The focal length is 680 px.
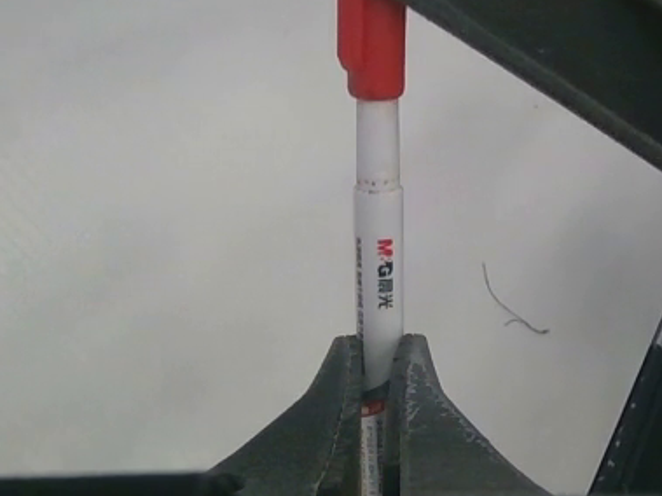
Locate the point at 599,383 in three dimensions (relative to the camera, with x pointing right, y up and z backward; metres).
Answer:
(0.163, -0.082, -0.395)

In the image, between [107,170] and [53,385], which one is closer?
[53,385]

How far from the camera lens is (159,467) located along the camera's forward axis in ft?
0.832

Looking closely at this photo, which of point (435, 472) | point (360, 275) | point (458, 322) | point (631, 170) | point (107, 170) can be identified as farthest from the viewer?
point (631, 170)

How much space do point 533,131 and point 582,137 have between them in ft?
0.193

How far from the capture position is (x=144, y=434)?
25.7 centimetres

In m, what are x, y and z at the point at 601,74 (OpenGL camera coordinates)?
(0.049, 0.031, -0.117)

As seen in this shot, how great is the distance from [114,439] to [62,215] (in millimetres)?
88

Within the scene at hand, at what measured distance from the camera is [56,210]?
27.6 centimetres

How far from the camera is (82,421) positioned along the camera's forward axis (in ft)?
0.815

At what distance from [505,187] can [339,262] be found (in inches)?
5.79

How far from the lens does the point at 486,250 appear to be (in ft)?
1.281

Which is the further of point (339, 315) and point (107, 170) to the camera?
point (339, 315)

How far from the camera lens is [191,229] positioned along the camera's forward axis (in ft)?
0.987

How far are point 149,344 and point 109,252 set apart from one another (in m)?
0.040

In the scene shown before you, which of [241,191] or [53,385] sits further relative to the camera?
[241,191]

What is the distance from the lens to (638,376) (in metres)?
0.419

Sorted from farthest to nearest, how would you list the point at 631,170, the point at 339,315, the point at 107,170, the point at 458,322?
1. the point at 631,170
2. the point at 458,322
3. the point at 339,315
4. the point at 107,170

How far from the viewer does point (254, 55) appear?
361 mm

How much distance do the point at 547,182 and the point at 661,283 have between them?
0.120 m

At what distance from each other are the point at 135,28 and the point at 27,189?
0.101 metres

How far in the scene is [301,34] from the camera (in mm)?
385

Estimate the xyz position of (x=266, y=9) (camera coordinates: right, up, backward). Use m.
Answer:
(-0.035, 0.131, -0.379)
